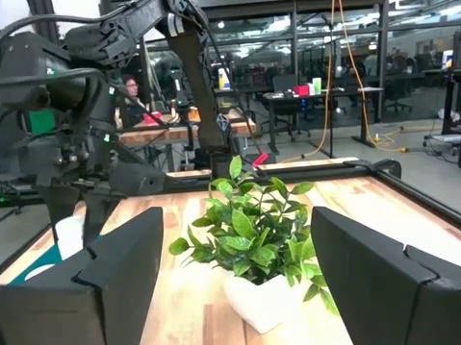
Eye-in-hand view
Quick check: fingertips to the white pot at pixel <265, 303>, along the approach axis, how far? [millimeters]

160 mm

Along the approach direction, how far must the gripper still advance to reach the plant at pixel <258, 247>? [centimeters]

16.0 cm

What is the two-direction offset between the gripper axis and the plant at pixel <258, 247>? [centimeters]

Right: 3.1 cm; down: 11.7 cm

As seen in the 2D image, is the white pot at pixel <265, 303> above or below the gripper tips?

Below

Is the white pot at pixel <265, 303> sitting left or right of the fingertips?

Right

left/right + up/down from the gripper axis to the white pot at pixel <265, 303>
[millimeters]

Right: 41 mm; down: 185 mm

